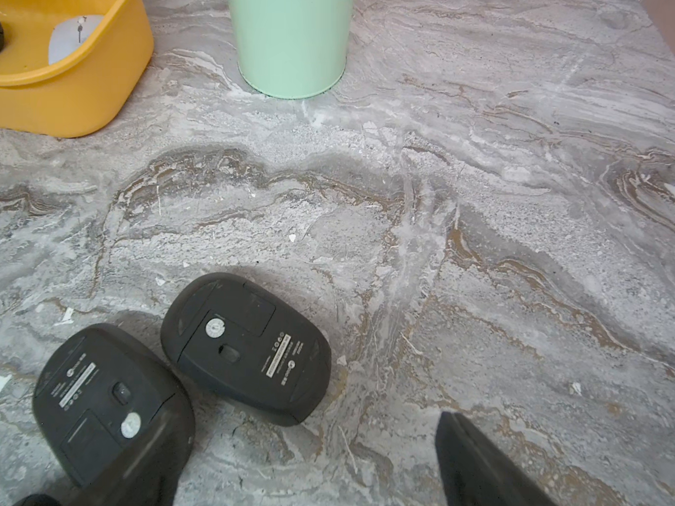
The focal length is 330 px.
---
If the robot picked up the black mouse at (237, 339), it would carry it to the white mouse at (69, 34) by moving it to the left in the frame.
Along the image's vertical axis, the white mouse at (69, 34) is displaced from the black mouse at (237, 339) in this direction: up.
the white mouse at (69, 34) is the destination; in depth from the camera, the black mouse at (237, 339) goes farther
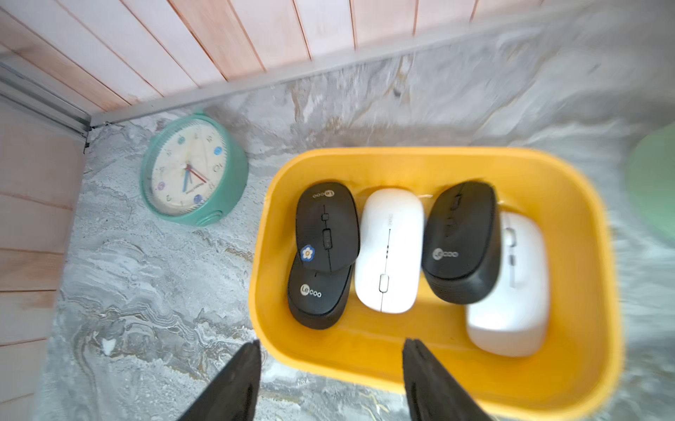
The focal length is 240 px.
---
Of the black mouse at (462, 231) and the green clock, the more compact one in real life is the black mouse.
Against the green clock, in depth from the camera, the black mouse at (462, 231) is closer.
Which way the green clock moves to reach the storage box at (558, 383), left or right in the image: right.
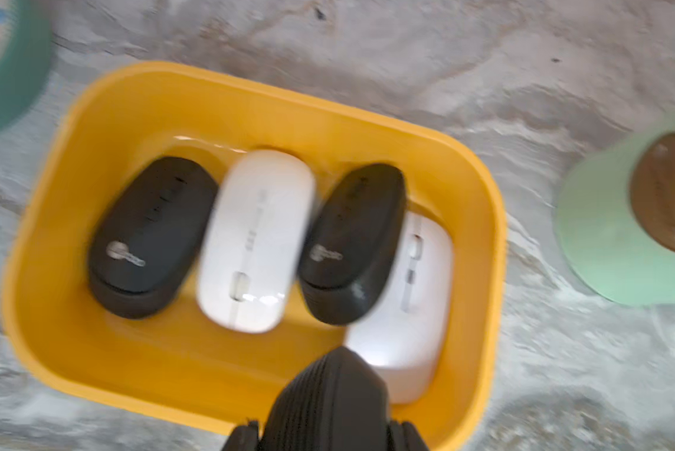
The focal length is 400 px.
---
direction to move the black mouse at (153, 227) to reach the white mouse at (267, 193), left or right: right
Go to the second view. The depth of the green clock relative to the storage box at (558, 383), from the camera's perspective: farther.
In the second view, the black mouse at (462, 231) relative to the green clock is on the right.
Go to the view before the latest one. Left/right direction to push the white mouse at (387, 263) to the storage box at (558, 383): right.
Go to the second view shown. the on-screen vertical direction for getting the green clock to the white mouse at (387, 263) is down
